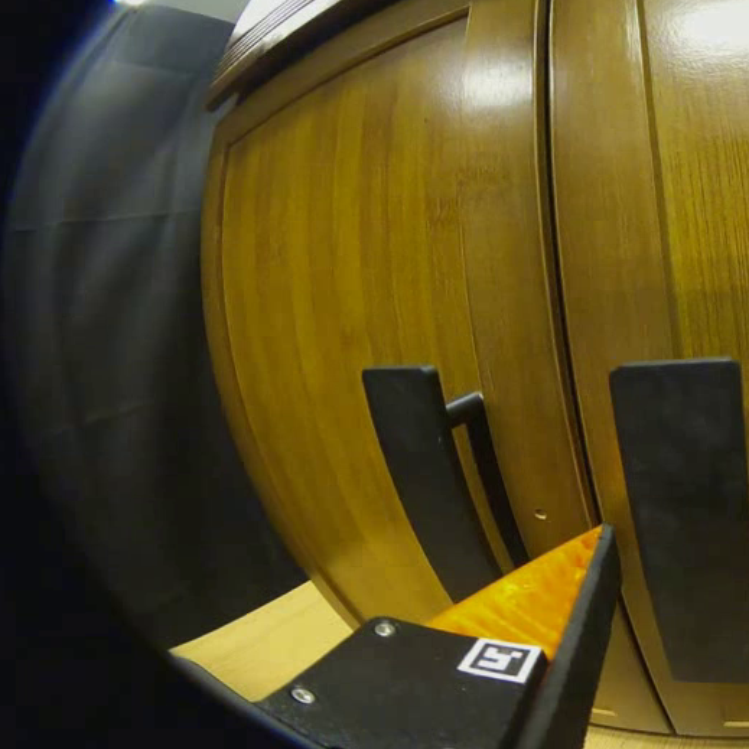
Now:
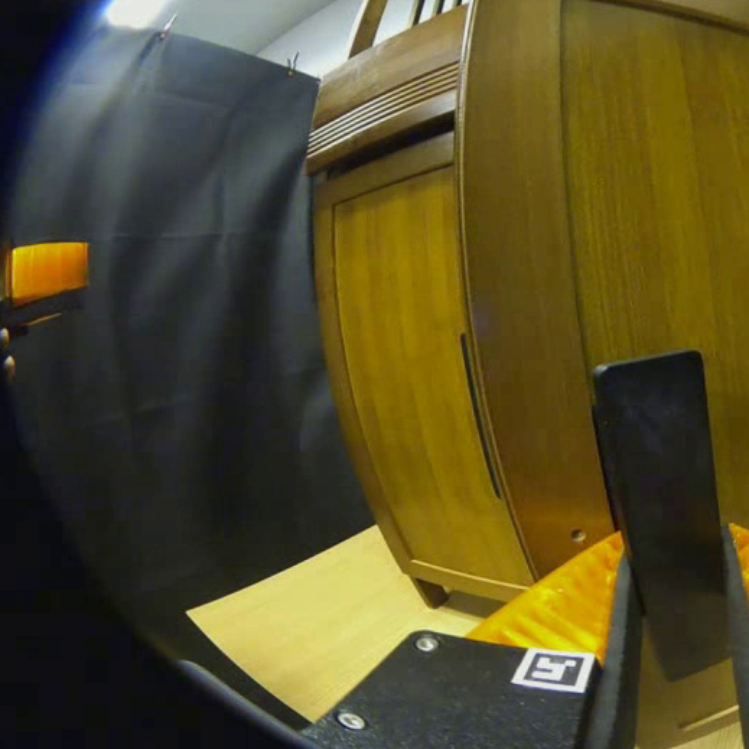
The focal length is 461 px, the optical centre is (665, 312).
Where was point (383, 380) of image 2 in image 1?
[285, 427]
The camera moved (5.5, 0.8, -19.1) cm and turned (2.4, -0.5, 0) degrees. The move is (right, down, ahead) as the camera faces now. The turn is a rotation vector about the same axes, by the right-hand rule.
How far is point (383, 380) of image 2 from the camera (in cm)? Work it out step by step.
In image 1: (285, 427)
Lens distortion: too large to triangulate
Depth ≈ 37.9 cm
